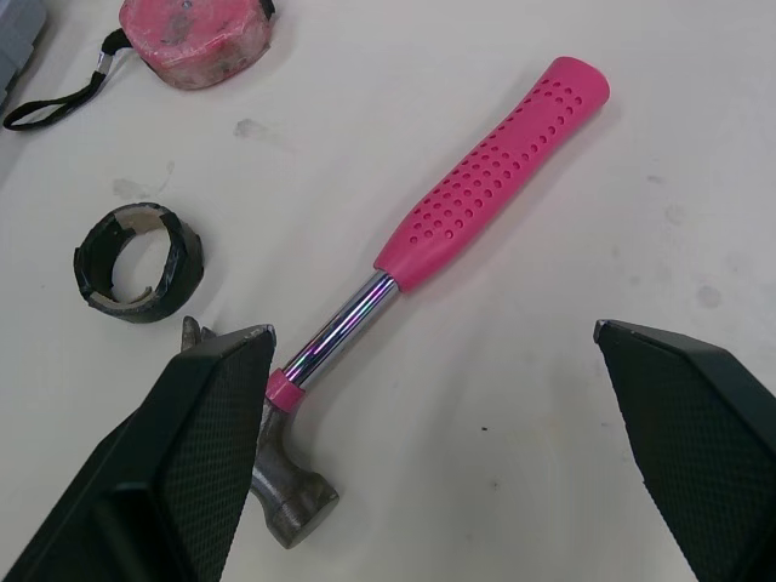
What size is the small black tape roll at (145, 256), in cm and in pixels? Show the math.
Actual span: about 4.0 cm
Opposite edges: (100, 311), (177, 218)
Span in the image = sqrt((177 - 100)^2 + (311 - 218)^2) = 121 px
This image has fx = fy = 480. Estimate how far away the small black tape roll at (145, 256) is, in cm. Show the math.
Depth = focal length * actual span / span in the image = 480 * 4.0 / 121 = 15.9 cm
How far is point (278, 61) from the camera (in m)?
0.209
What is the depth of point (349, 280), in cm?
16.9
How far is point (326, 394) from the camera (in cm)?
15.1
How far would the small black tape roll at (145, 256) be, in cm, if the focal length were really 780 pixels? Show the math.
Depth = focal length * actual span / span in the image = 780 * 4.0 / 121 = 25.8 cm
